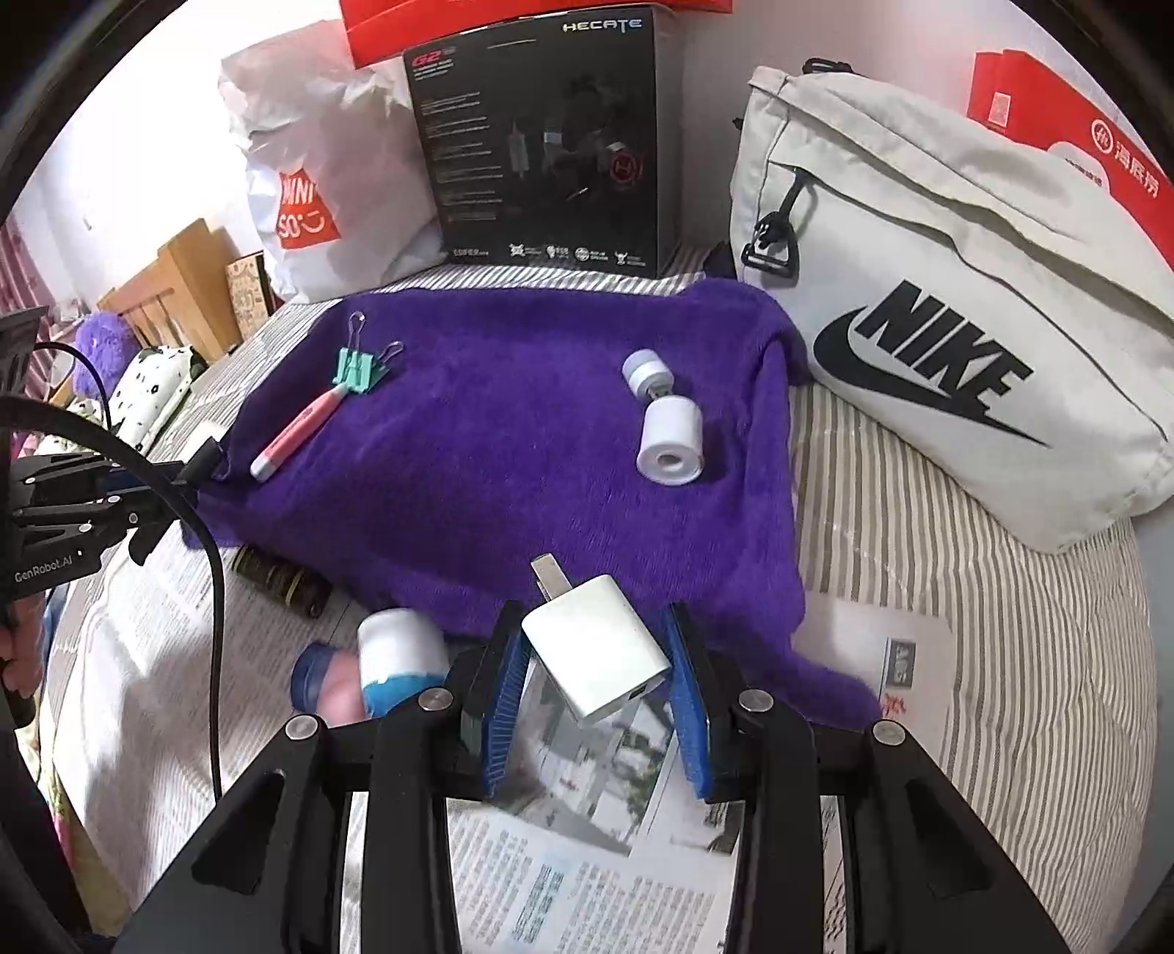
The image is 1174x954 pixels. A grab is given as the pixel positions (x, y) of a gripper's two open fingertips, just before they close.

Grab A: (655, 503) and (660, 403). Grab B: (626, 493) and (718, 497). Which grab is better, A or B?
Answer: A

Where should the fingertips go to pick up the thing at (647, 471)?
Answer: [[620, 446], [721, 454]]

